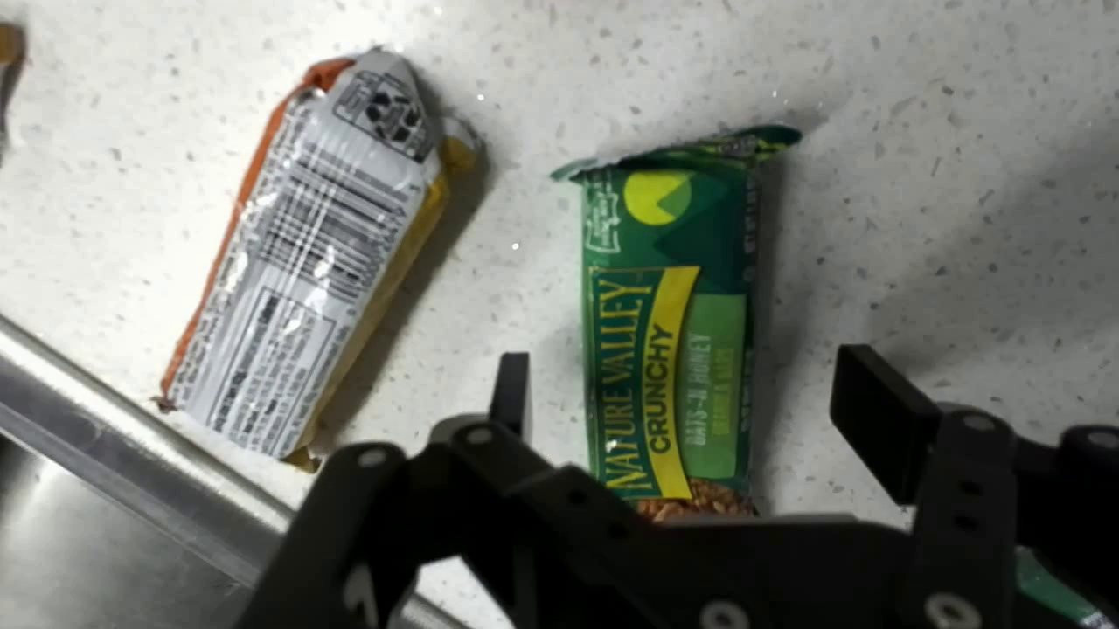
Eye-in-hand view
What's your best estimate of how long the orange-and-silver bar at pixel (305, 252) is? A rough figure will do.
~11 cm
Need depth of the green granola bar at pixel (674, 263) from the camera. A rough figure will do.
~14 cm
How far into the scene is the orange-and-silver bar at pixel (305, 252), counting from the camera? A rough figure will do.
~15 cm
